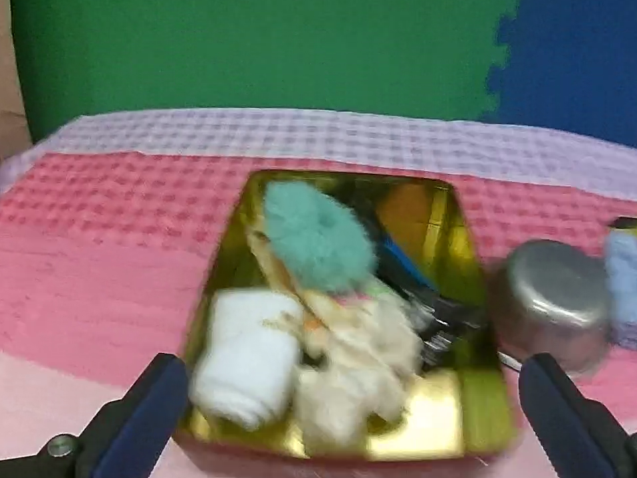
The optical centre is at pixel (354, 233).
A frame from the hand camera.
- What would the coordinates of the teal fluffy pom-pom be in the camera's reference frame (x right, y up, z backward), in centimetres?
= -2.2, 0.0, -25.0
